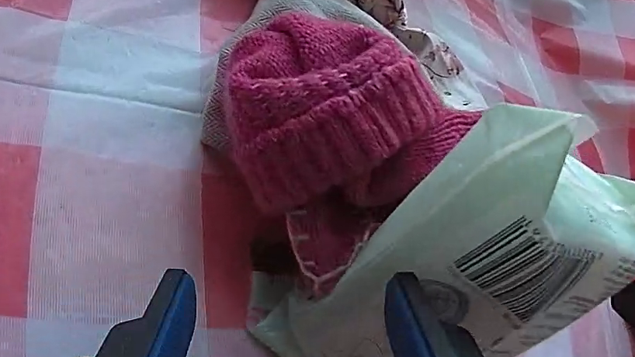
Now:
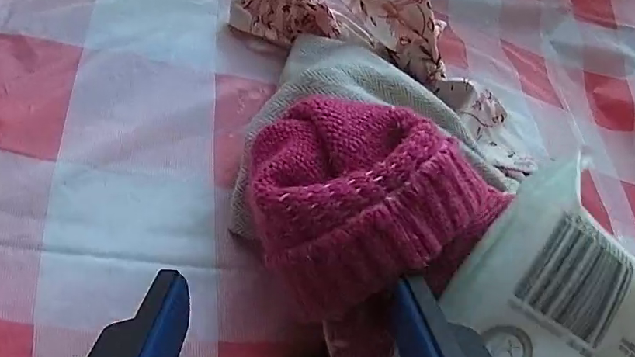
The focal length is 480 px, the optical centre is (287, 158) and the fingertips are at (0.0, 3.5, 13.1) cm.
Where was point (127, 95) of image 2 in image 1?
out of view
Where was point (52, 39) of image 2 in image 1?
out of view
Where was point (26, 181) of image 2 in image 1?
[40, 34]
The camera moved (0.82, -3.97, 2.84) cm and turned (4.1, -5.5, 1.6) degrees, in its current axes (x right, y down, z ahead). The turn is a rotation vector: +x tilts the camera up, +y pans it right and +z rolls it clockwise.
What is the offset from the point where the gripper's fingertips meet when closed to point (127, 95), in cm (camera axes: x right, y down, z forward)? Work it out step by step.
Match in image 1: out of view, so can't triangulate
Depth ≈ 17.5 cm
Right of the camera ≈ -6.1 cm
Down from the camera ≈ -2.4 cm
From the fingertips = (right, down, depth) − fingertips = (-6.1, -2.4, 17.5) − (0.0, 3.5, 13.1) = (-6.1, -5.9, 4.4) cm
Between the fingers? no
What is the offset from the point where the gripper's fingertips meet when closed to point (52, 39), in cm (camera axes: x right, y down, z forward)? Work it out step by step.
Match in image 1: out of view, so can't triangulate
Depth ≈ 17.3 cm
Right of the camera ≈ -9.5 cm
Down from the camera ≈ -4.8 cm
From the fingertips = (right, down, depth) − fingertips = (-9.5, -4.8, 17.3) − (0.0, 3.5, 13.1) = (-9.5, -8.3, 4.2) cm
Between the fingers? no
